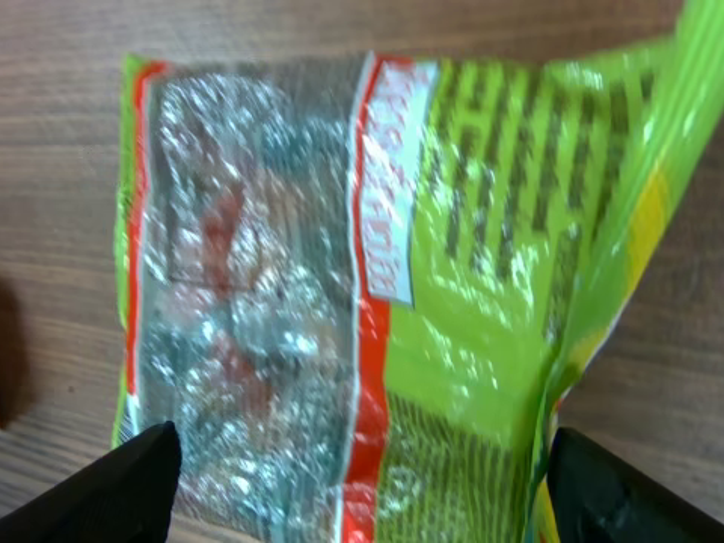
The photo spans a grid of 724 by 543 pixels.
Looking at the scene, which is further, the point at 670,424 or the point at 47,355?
the point at 47,355

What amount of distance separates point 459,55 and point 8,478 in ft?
0.799

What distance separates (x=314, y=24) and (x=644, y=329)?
11.7 centimetres

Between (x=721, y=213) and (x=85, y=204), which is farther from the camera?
(x=85, y=204)

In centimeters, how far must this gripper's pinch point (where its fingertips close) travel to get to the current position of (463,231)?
4.7

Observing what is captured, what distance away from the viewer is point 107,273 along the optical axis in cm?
17.4

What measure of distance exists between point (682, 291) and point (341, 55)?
0.341ft

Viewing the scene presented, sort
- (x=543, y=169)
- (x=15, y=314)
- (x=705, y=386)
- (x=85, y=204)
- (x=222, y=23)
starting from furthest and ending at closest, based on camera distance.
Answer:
(x=15, y=314) > (x=85, y=204) > (x=222, y=23) > (x=705, y=386) > (x=543, y=169)

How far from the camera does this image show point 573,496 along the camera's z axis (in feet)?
0.272

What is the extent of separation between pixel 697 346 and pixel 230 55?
14.7 centimetres

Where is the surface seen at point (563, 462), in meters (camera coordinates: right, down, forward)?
(0.036, 0.034, 0.088)

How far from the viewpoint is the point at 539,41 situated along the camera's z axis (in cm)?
11.5

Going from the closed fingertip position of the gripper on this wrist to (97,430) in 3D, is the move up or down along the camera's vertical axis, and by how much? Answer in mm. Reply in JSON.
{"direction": "down", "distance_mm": 26}

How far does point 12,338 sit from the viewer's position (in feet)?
0.649

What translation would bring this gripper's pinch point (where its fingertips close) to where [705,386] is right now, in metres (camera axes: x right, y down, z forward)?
(0.078, -0.008, 0.016)

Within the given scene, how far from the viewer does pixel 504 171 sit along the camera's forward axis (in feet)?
0.304

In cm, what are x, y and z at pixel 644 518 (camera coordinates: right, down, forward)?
(3.7, 3.2, 6.3)

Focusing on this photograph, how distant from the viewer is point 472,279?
96 millimetres

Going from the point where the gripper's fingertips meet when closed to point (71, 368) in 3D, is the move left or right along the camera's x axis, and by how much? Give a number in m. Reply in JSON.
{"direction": "left", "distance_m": 0.111}

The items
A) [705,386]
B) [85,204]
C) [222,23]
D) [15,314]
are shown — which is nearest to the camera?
[705,386]

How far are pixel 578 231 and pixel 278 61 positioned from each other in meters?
0.097

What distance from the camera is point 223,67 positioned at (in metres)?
0.148

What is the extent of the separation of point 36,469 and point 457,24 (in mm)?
228

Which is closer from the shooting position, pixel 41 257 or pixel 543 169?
pixel 543 169

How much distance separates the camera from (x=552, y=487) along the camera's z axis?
93 millimetres

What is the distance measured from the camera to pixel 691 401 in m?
0.112

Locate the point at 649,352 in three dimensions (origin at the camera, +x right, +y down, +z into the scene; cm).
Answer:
(6.8, 1.9, 11.4)
